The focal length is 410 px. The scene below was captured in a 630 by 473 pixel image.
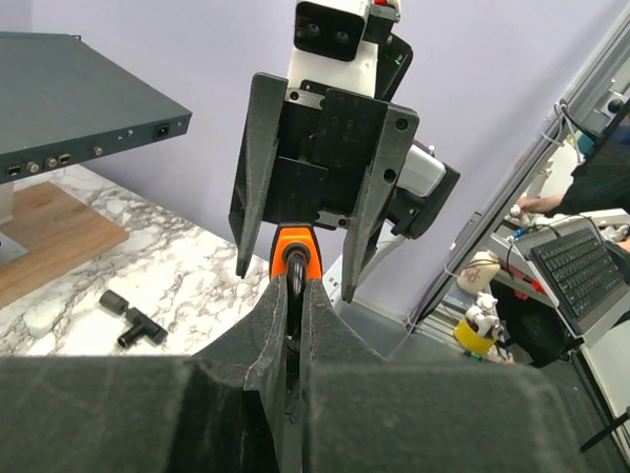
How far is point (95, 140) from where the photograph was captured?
546 mm

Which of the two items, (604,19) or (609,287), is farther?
(609,287)

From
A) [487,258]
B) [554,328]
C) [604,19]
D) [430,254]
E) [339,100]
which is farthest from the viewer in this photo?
[554,328]

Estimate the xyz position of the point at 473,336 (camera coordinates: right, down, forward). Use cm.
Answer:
(38.8, 24.5, 100.3)

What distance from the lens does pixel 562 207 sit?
1457 millimetres

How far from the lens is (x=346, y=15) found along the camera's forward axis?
0.763ft

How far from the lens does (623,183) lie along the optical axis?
4.218 ft

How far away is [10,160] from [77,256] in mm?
341

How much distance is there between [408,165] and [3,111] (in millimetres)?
509

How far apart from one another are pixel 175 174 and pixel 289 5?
0.456 metres

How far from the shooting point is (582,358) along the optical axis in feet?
8.894

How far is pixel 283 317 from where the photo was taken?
0.105 meters

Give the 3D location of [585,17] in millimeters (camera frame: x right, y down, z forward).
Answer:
(441, -358, 663)

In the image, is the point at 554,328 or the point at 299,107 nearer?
the point at 299,107

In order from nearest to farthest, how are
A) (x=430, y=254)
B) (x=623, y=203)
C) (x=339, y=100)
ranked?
1. (x=339, y=100)
2. (x=430, y=254)
3. (x=623, y=203)

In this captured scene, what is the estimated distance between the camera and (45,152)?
0.487m

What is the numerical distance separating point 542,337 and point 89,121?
1.665 metres

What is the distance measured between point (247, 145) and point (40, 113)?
434 mm

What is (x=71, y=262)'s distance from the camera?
0.737 m

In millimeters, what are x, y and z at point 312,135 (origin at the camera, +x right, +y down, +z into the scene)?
(-2, -67, 274)

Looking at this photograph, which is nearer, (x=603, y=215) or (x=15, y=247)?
(x=15, y=247)

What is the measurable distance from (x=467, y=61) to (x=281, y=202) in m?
0.608

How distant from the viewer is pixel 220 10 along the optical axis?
0.786 meters
